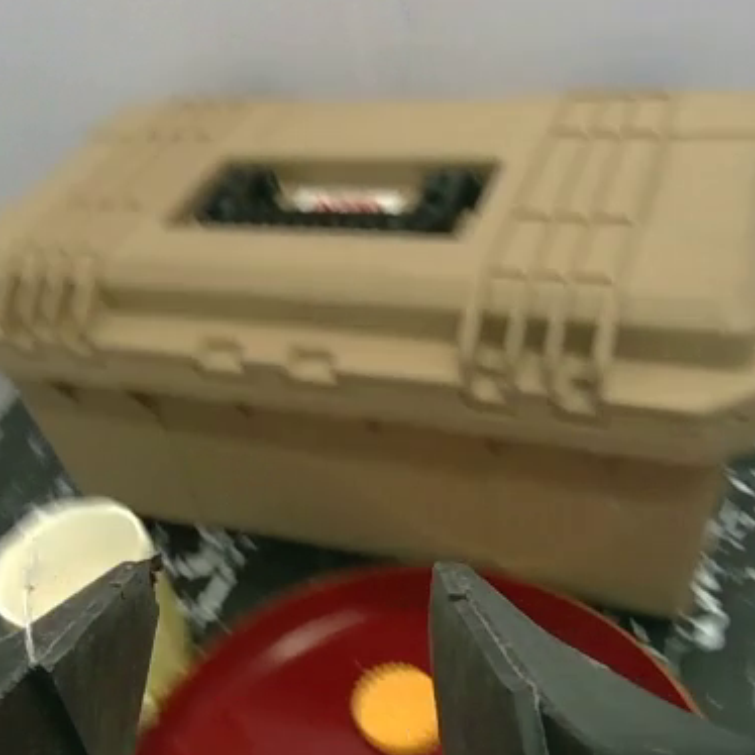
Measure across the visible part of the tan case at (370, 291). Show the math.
Actual size ≈ 26.4 cm
Edge pixels: (353, 547), (383, 102)
Size in pixels = √((383 - 353)² + (547 - 102)²) = 446 px
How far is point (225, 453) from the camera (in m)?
0.52
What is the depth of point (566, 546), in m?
0.46
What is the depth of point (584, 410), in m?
0.36
